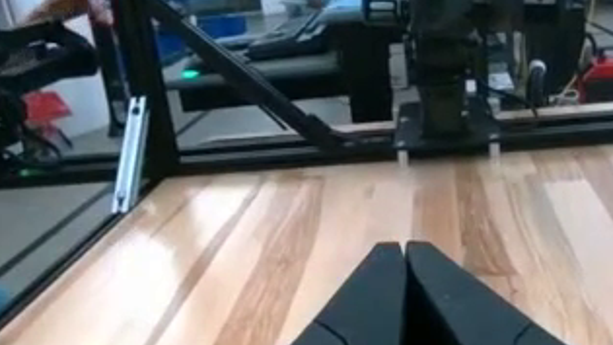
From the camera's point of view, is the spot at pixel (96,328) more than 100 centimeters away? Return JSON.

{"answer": false}

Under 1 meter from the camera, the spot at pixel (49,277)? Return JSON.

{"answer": true}

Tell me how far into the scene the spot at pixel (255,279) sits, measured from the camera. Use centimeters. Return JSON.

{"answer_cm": 53.3}

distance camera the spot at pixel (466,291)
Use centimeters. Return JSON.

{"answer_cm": 8.3}

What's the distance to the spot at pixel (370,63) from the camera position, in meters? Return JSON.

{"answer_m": 1.053}

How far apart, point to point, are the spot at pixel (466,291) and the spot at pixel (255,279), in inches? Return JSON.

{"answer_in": 18.1}

